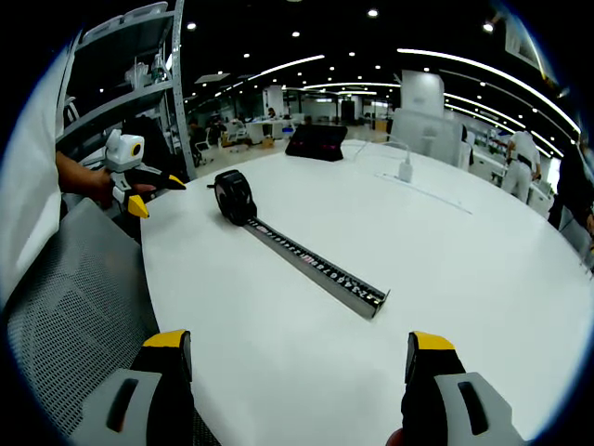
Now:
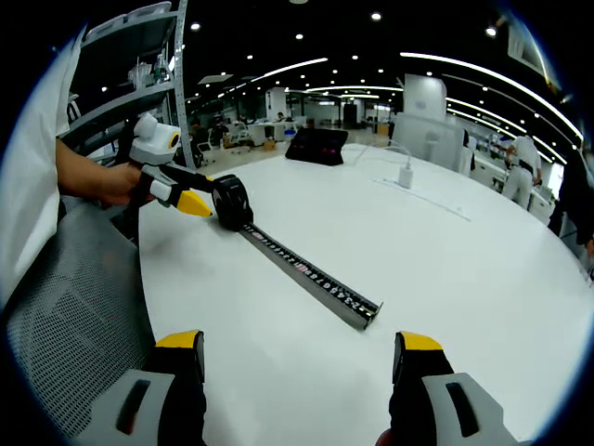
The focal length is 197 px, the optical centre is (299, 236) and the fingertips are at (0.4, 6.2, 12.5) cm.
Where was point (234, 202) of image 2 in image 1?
[238, 196]
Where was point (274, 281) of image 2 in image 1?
[279, 273]
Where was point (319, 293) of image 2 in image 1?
[327, 283]
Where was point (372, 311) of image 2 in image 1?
[380, 299]
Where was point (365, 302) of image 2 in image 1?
[372, 290]
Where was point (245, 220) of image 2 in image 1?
[249, 215]
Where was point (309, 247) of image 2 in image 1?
[314, 239]
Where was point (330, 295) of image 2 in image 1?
[338, 284]
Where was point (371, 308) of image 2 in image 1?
[379, 296]
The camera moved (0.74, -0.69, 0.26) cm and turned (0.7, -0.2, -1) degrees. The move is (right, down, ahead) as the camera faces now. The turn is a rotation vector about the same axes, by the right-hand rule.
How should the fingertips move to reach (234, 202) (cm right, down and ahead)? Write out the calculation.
Match in image 1: (238, 196)
Lens distortion: small
Without the rotation = (238, 196) rotated by (-0.7, 0.2, 1) degrees = (240, 197)
Disparity in x = 240 - 234 = 6 px, too small to triangulate
Estimated depth ~ 29.4 cm
Right of the camera ~ -10.2 cm
Down from the camera ~ -5.5 cm
Offset = (right, down, depth) - fingertips = (-10.2, -5.5, 29.4) - (0.4, 6.2, 12.5) = (-10.6, -11.7, 16.9) cm
Is that point where the fingertips would close? no
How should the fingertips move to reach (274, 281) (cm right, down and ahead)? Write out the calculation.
Match in image 1: (279, 273)
Lens distortion: small
Without the rotation = (279, 273) rotated by (-0.7, 0.2, 1) degrees = (279, 275)
Disparity in y = 275 - 281 = -6 px, too small to triangulate
Estimated depth ~ 22.6 cm
Right of the camera = (x - centre x) * depth / focal length = (274 - 299) * 22.6 / 197 = -2.9 cm
Down from the camera = (y - centre y) * depth / focal length = (281 - 236) * 22.6 / 197 = 5.2 cm
Offset = (right, down, depth) - fingertips = (-2.9, 5.2, 22.6) - (0.4, 6.2, 12.5) = (-3.3, -1.0, 10.1) cm
Is that point where the fingertips would close? no
